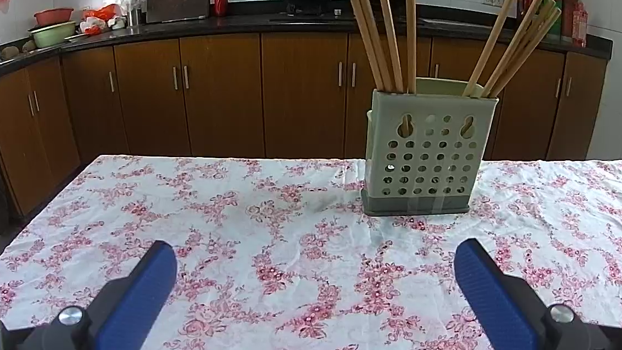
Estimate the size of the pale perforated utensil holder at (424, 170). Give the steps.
True span ≈ 15.3 cm
Edge pixels: (424, 214), (435, 79)
Apparent span = √((435 − 424)² + (214 − 79)²) = 135 px
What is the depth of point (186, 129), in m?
1.558
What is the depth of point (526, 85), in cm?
144.9
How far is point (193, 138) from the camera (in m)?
1.576
